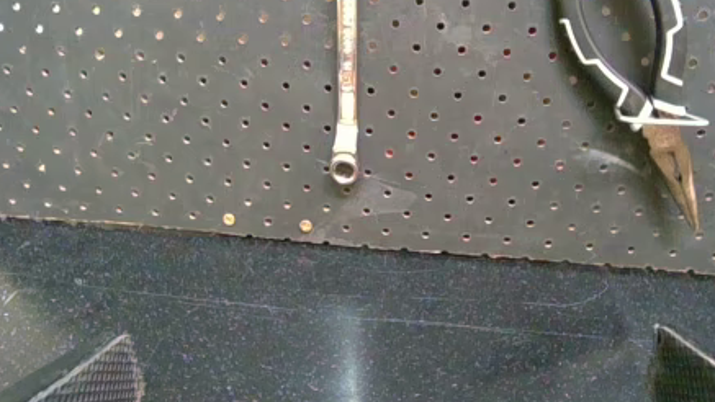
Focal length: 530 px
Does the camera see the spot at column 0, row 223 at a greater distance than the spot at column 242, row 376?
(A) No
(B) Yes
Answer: (B) Yes
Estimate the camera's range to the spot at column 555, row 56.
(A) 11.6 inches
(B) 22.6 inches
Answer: (A) 11.6 inches
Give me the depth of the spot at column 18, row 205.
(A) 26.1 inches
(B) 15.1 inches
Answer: (B) 15.1 inches
